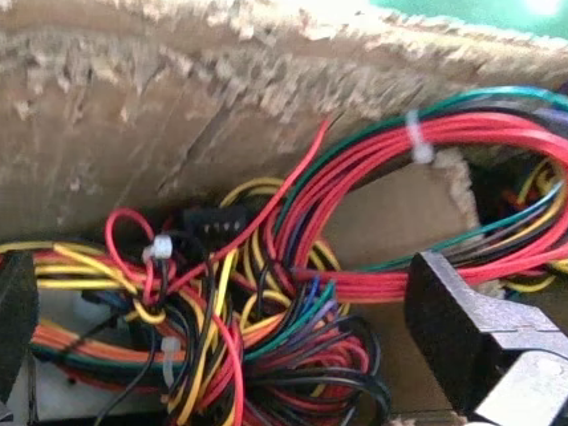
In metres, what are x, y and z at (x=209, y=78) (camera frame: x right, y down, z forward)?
(-0.019, -0.033, 0.143)

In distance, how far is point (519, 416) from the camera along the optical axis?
9.1cm

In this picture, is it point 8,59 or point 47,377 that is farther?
point 47,377

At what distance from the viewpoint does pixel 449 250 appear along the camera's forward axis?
175 millimetres

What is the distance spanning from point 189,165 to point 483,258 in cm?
8.9

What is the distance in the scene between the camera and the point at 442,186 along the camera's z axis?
181 mm

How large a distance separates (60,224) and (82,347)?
0.066 meters

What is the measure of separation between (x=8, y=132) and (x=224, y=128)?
0.059 metres

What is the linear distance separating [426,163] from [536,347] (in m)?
0.082

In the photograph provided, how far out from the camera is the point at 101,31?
12.3 centimetres

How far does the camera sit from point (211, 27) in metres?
0.130

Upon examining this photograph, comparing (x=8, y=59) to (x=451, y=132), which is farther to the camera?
(x=451, y=132)

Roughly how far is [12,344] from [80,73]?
0.065 m

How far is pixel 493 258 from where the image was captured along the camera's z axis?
167 millimetres

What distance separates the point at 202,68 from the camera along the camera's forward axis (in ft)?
0.458

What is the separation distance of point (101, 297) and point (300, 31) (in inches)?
3.70

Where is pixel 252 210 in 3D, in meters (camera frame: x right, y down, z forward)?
(-0.011, -0.001, 0.197)

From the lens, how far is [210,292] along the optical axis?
6.41 inches

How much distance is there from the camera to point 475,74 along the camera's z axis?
0.175 meters

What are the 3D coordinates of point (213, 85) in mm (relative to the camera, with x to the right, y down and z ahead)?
(-18, -32, 146)
